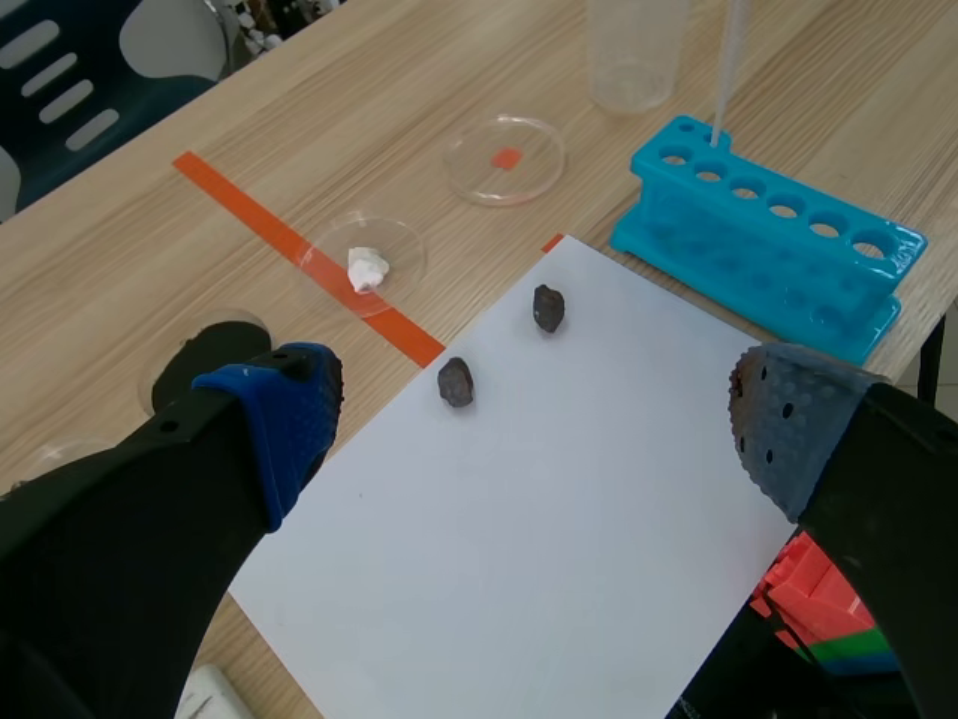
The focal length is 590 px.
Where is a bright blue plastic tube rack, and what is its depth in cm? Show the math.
Pixel: (779, 247)
Edge pixels: (633, 173), (899, 311)
Size in pixels = √((899 − 633)² + (311 − 173)²) = 300 px
Physical size ≈ 16.7 cm
Distance = focal length × physical size / size in pixels = 590 × 16.7 / 300 = 32.8 cm
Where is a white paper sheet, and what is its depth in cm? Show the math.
Pixel: (569, 539)
Edge pixels: (390, 403), (700, 662)
Size in pixels = √((700 − 390)² + (662 − 403)²) = 404 px
Physical size ≈ 20.9 cm
Distance = focal length × physical size / size in pixels = 590 × 20.9 / 404 = 30.5 cm
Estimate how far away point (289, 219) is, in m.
0.447
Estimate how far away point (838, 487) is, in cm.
9.2
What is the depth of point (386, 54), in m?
0.548
